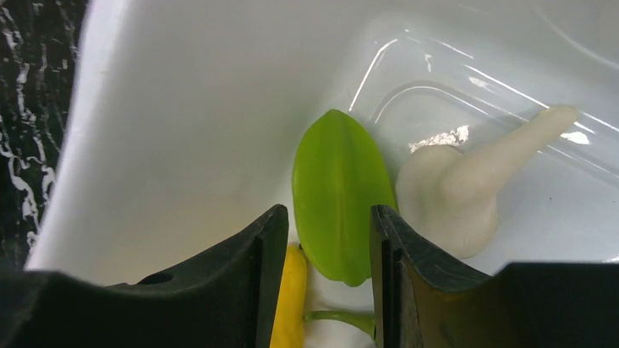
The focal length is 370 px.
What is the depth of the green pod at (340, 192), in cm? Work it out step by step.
Physical size ~ 8.1 cm
Endpoints: (314, 265), (364, 129)
Size in pixels = sqrt((364 - 314)**2 + (265 - 129)**2) = 145 px
Distance from the camera = focal length * physical size / size in pixels = 370 * 8.1 / 145 = 20.7 cm
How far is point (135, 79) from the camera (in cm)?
11.8
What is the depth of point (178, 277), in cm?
7.5
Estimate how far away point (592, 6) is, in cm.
17.0
